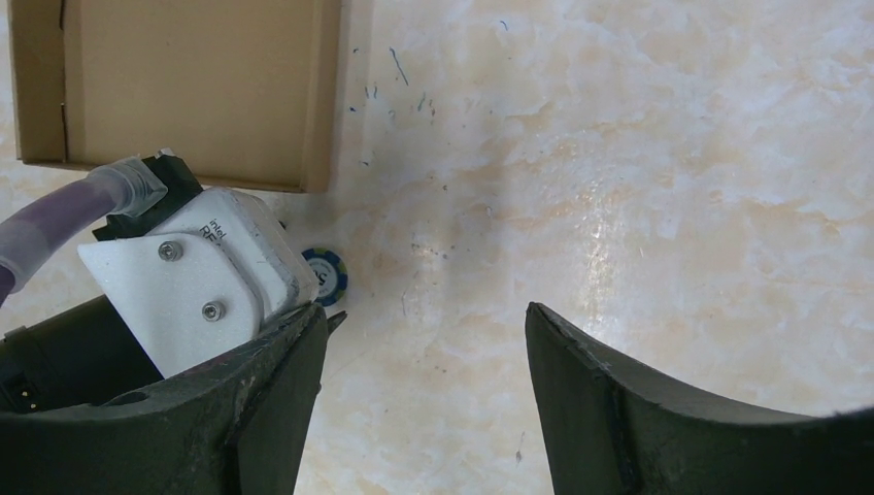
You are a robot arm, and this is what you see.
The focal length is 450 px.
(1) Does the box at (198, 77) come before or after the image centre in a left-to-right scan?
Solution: Before
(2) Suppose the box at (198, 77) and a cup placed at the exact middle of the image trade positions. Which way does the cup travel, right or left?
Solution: Left
